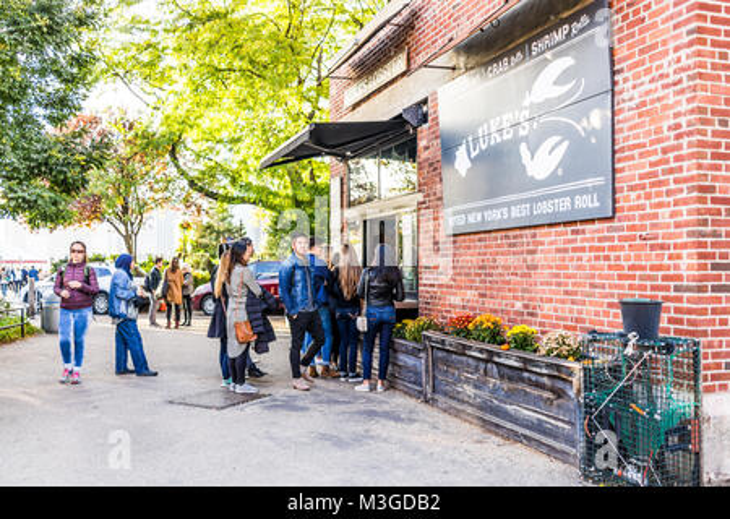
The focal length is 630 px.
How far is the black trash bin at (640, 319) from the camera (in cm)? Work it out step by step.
Opposite edges: (619, 304), (662, 304)
Physical size ≈ 30.1 cm
Apparent size = 662 - 619 = 43 px
Distance from the camera = focal length · physical size / apparent size = 630 · 30.1 / 43 = 441.0 cm
